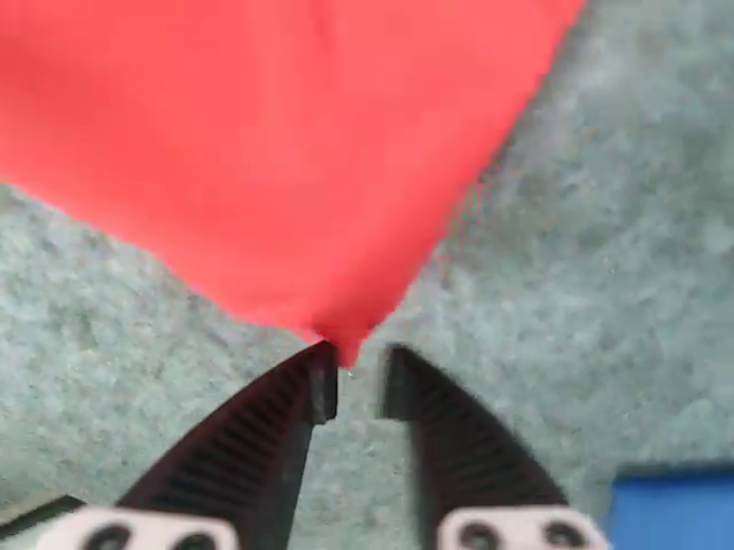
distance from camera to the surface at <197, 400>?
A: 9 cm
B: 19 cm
B: 19 cm
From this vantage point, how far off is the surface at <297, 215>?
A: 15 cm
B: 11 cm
A: 15 cm
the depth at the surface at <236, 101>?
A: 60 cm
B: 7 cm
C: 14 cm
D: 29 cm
C: 14 cm
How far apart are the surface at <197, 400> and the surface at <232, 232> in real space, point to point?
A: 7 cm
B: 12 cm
A: 7 cm
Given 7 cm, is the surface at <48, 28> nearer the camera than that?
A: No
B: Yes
A: No
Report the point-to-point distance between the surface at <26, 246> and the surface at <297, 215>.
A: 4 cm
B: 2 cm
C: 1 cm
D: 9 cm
D: 9 cm
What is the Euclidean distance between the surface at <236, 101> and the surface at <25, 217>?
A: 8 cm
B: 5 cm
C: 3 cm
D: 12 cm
A: 8 cm
